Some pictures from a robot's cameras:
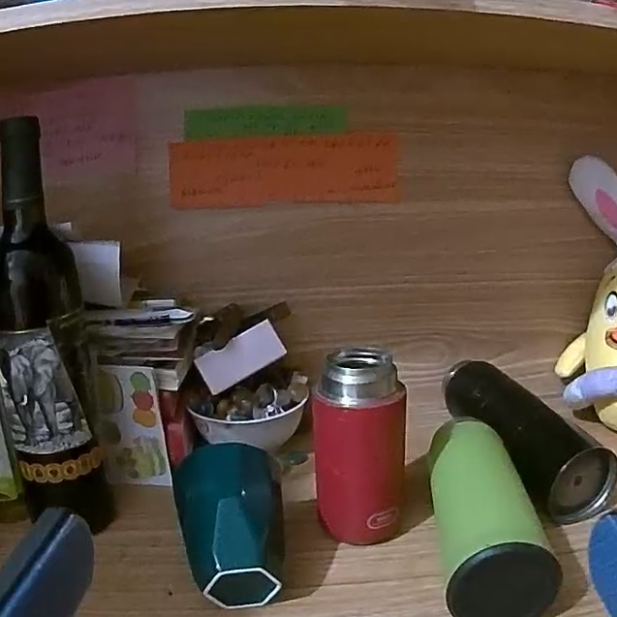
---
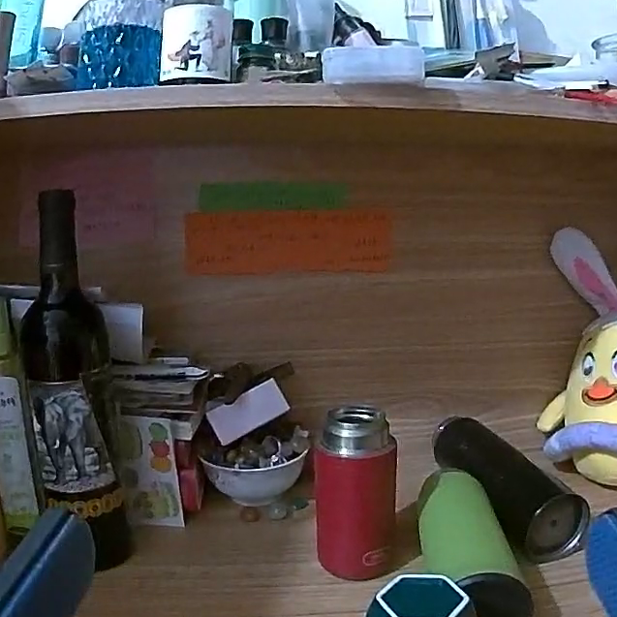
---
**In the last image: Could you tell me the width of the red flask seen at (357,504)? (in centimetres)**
6.0

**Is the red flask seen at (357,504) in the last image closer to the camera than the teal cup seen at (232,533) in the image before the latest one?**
No

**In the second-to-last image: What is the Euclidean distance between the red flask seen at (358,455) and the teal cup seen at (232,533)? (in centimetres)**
9.5

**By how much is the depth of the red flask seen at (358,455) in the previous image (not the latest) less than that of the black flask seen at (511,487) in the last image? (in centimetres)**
9.9

